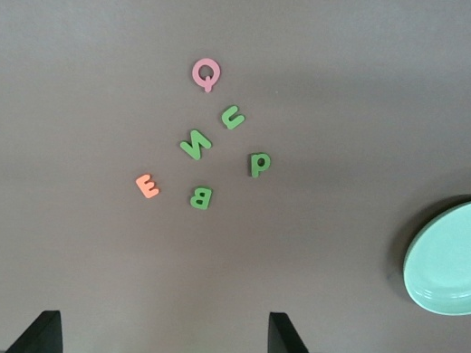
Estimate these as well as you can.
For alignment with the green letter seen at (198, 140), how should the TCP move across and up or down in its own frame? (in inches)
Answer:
right 1.0 inches and up 4.4 inches
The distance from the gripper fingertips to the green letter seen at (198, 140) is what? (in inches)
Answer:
roughly 12.7 inches
